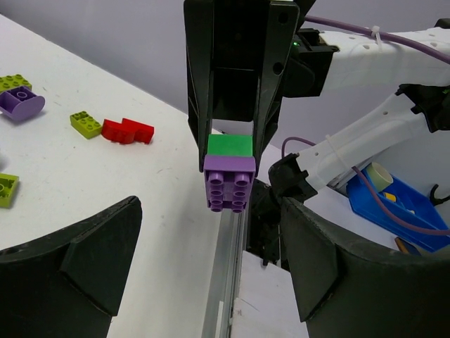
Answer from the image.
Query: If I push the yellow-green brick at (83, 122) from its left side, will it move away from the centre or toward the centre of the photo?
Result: toward the centre
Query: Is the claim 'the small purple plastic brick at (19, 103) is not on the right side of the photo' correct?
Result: yes
